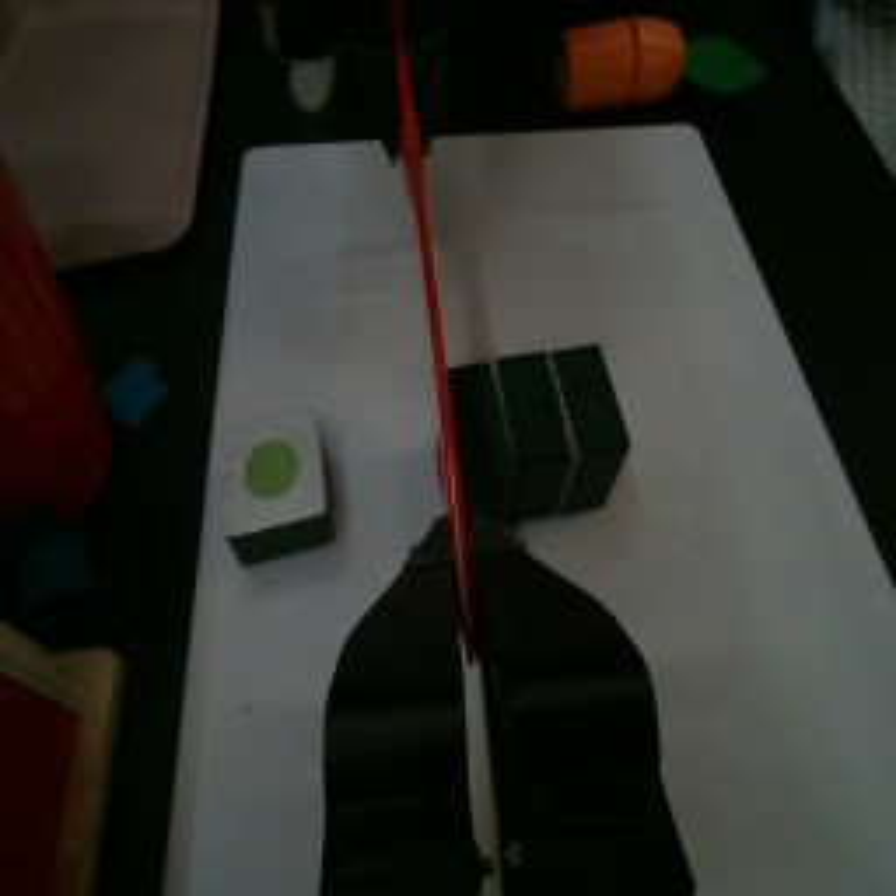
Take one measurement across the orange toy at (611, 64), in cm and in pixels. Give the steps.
Actual span ~ 6.7 cm
Opposite edges: (565, 64), (684, 64)
Apparent span = 684 - 565 = 119 px
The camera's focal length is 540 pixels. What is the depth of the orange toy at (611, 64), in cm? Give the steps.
Distance from the camera = focal length * actual span / apparent span = 540 * 6.7 / 119 = 30.4 cm
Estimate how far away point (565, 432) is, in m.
0.17
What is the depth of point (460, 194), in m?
0.29
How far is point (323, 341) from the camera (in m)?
0.24
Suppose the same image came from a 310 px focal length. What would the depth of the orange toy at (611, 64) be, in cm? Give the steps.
Distance from the camera = focal length * actual span / apparent span = 310 * 6.7 / 119 = 17.5 cm
